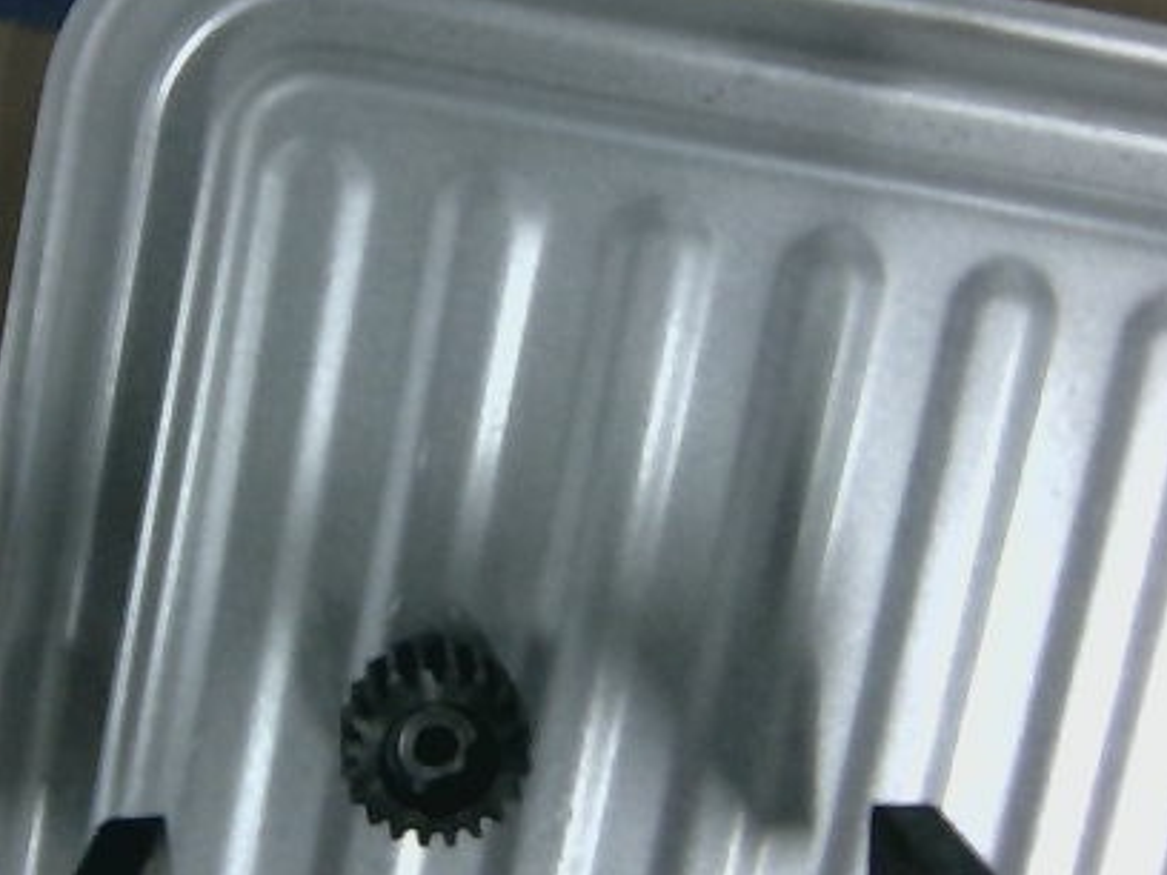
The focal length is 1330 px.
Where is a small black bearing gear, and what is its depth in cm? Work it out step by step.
Position in the image: (430, 722)
Edge pixels: (436, 633), (436, 833)
Size in pixels = 833 - 633 = 200 px
True size ≈ 2.2 cm
Depth = focal length * true size / size in pixels = 1330 * 2.2 / 200 = 14.6 cm
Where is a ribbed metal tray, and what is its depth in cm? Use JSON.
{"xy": [813, 341], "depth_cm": 15.3}
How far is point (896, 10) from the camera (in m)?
0.144
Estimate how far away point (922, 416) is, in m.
0.154
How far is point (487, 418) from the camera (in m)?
0.155
